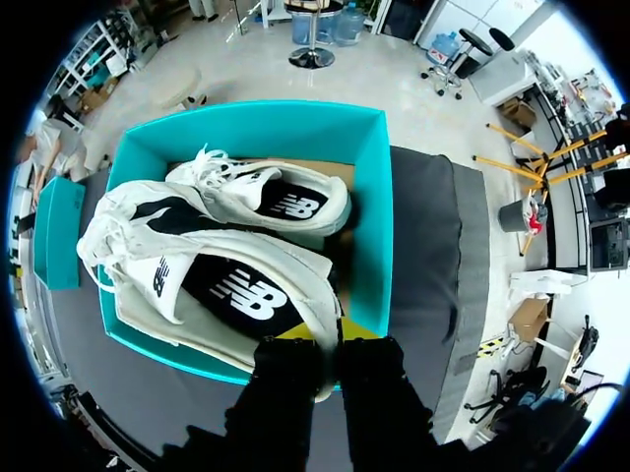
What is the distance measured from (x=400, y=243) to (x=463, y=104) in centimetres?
199.4

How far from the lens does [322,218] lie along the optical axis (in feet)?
0.67

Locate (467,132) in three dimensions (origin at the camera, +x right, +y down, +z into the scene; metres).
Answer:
(1.155, -0.931, 1.289)

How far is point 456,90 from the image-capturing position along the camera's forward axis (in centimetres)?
132.5

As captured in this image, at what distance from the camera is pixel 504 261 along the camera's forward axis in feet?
4.05

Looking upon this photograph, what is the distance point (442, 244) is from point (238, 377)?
0.37 meters

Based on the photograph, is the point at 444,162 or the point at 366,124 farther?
the point at 444,162

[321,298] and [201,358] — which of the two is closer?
[321,298]

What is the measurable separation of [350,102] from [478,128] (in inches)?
48.43

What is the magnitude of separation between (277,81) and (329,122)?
57.82 inches

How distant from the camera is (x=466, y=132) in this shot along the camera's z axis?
1287mm

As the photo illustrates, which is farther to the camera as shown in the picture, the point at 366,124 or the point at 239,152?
the point at 239,152

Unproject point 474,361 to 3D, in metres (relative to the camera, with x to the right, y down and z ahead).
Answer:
(0.341, 0.282, 0.339)

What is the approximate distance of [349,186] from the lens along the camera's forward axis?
0.32 meters

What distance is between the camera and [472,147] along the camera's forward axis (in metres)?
1.28

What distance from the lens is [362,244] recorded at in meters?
0.26

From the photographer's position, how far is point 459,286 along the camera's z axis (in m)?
0.34
